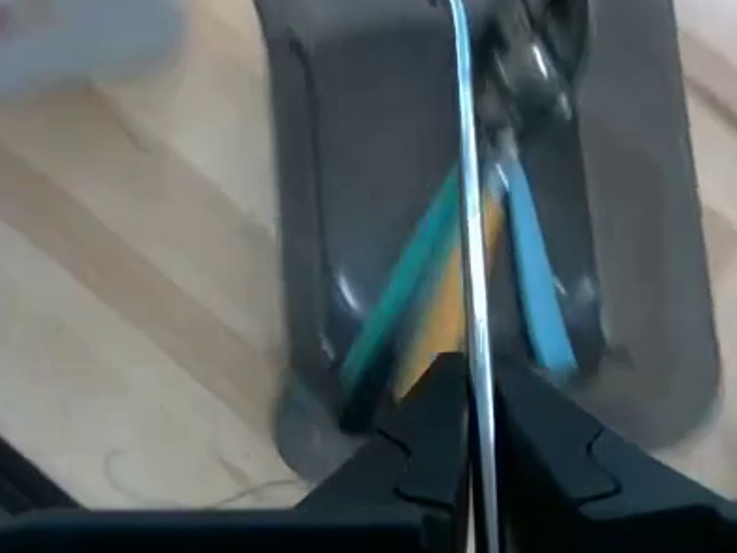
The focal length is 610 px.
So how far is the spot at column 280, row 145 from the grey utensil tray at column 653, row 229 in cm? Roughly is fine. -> A straight line from the spot at column 280, row 145 to the grey utensil tray at column 653, row 229 would be 17 centimetres long.
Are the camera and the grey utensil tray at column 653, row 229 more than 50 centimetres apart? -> No
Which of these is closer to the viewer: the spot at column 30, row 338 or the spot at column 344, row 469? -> Between the spot at column 30, row 338 and the spot at column 344, row 469, the one closer to the camera is the spot at column 344, row 469.
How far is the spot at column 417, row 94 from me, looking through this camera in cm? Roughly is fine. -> Looking through the camera, the spot at column 417, row 94 is about 28 centimetres away.
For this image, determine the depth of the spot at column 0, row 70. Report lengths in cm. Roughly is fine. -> Relative to the camera, the spot at column 0, row 70 sits at a depth of 26 centimetres.
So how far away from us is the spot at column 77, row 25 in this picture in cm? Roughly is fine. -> The distance between the camera and the spot at column 77, row 25 comes out to 24 centimetres.
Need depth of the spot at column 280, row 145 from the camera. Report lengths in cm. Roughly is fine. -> The distance between the camera and the spot at column 280, row 145 comes out to 28 centimetres.
